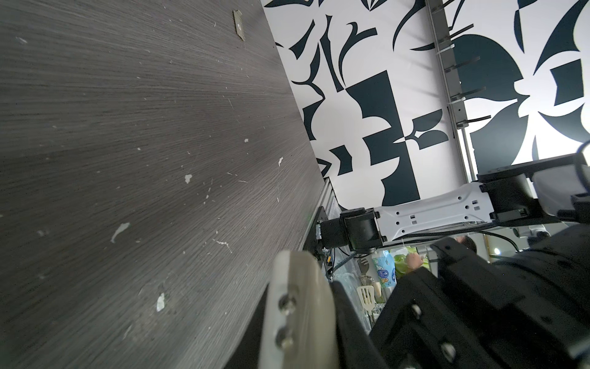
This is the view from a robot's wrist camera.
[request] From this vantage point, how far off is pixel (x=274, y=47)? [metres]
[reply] It's roughly 0.616 metres from the lens.
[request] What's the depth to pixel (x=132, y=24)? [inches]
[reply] Close to 8.0 inches.
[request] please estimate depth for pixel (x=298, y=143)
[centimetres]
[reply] Approximately 58.4 centimetres.
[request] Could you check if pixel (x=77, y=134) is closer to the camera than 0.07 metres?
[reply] No.
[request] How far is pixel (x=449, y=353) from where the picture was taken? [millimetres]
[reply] Roughly 100 millimetres from the viewpoint.
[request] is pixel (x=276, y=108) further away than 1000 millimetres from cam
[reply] No.
